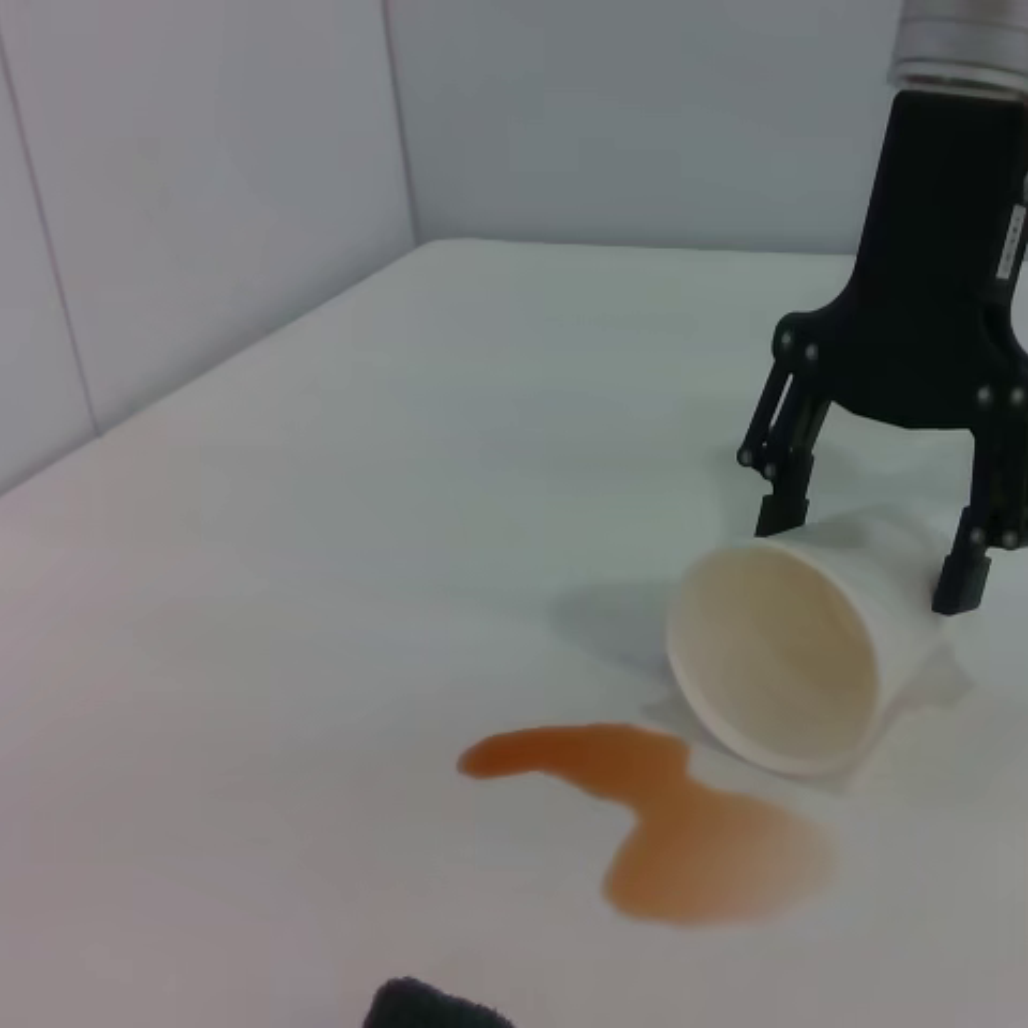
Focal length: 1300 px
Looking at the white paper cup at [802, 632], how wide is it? 0.086 m
